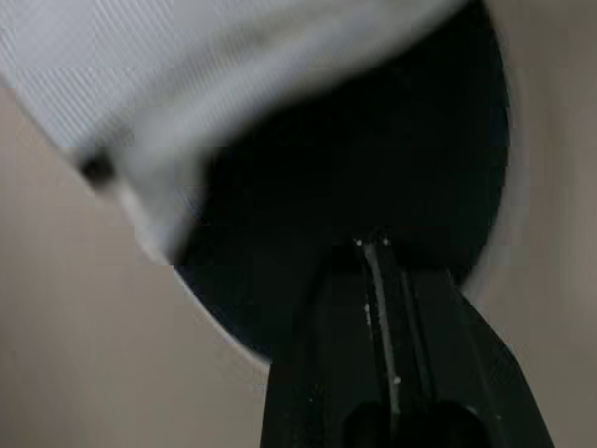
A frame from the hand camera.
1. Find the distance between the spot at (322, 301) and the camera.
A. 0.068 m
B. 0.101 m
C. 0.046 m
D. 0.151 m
A
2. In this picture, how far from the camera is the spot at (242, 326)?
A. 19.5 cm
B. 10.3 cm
B
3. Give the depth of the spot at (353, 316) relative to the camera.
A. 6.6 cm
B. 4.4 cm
A
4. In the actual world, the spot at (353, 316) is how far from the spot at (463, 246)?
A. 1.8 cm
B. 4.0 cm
B
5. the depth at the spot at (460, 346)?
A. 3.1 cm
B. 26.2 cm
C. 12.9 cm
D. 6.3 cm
D
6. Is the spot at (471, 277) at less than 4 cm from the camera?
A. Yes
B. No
B
